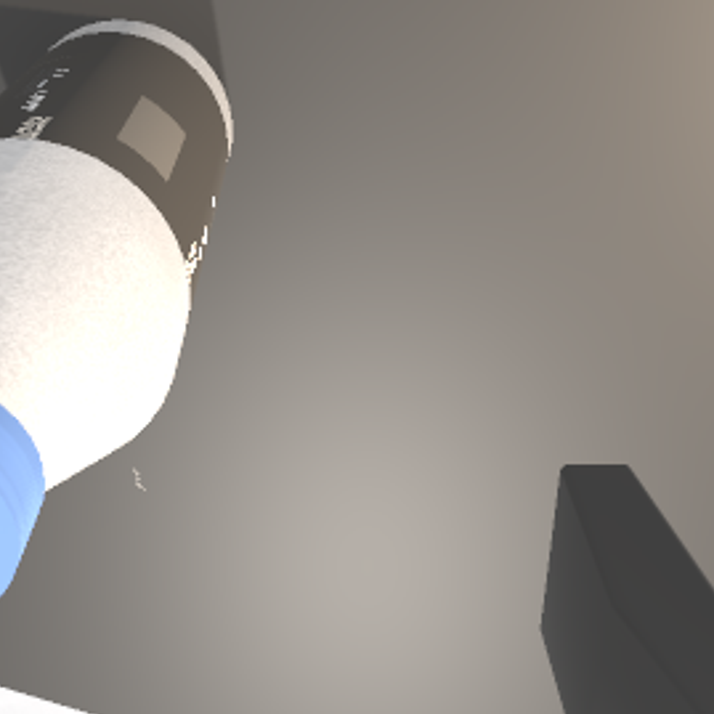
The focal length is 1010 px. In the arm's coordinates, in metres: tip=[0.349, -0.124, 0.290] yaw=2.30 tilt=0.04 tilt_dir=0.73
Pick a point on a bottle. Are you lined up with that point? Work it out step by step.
Bottle: pixel (22, 306)
Spot straight below the gripper: (281, 68)
Offset right in the picture ≈ -0.032 m
Offset up in the picture ≈ 0.000 m
Picture right, in the arm's axes = (cos(yaw), sin(yaw)) = (cos(2.30), sin(2.30)) = (-0.666, 0.746)
Picture up, in the arm's axes = (-sin(yaw), cos(yaw)) = (-0.746, -0.666)
Move = offset right × picture right + offset up × picture up = -0.032 × (-0.666, 0.746) + 0.000 × (-0.746, -0.666) = (0.021, -0.024) m
Goal = tip + move = (0.349, -0.124) + (0.021, -0.024) = (0.370, -0.148) m
Length of the move = √(0.021² + (-0.024)²) = 0.032 m
Lined up (within 0.02 m)? 0.032 ≥ 0.02, so no
